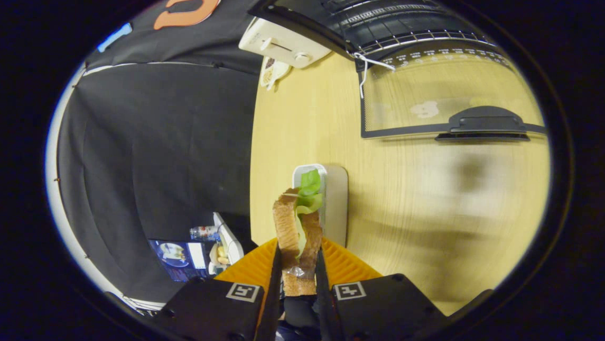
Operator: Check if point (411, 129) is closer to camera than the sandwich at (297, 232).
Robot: no
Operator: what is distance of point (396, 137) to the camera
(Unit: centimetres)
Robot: about 18.4 cm
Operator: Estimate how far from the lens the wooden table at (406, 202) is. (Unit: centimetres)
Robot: about 16.9 cm
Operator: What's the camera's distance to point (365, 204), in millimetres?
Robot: about 211 mm
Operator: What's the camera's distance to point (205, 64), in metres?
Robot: about 0.589 m
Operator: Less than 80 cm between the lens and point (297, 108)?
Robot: yes
